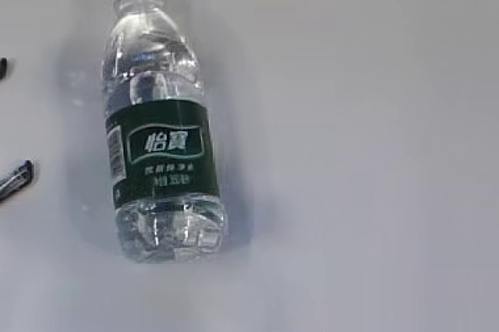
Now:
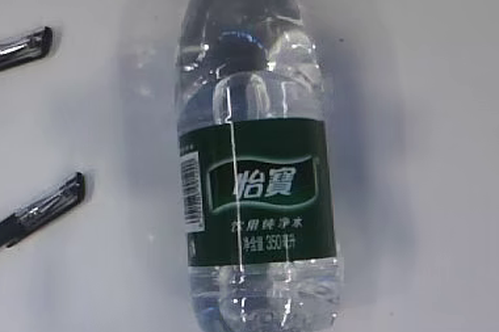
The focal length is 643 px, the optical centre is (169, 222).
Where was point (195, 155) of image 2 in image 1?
[118, 128]
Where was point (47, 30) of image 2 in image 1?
[4, 60]
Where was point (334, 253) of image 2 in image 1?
[216, 193]
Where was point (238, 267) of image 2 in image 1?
[151, 198]
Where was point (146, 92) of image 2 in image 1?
[79, 103]
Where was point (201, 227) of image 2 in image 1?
[124, 176]
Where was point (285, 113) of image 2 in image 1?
[179, 97]
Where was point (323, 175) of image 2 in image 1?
[207, 140]
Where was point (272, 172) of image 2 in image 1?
[171, 134]
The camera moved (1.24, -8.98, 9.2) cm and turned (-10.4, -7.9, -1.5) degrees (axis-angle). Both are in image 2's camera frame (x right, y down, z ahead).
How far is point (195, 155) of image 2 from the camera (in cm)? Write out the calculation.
Match in image 1: (118, 128)
Lens distortion: small
Without the rotation = (118, 128) rotated by (10.4, 7.9, 1.5) degrees = (211, 4)
Shift in y = 4 - 155 = -151 px
Pixels from centre = 4 - 222 = -218 px
Depth = (focal length × move down - pixels from centre × move ahead) / shift = (643 × (-8.98) - (-218) × 9.2) / (-151) = (-5774.14 - (-2005.6)) / (-151) = -3768.54 / (-151) = 25.0 cm
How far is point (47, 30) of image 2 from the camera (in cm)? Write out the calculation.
Match in image 1: (4, 60)
Lens distortion: small
Without the rotation = (4, 60) rotated by (10.4, 7.9, 1.5) degrees = (94, -69)
Shift in y = -69 - 30 = -99 px
Pixels from centre = -69 - 222 = -291 px
Depth = (focal length × move down - pixels from centre × move ahead) / shift = (643 × (-8.98) - (-291) × 9.2) / (-99) = (-5774.14 - (-2677.2)) / (-99) = -3096.94 / (-99) = 31.3 cm
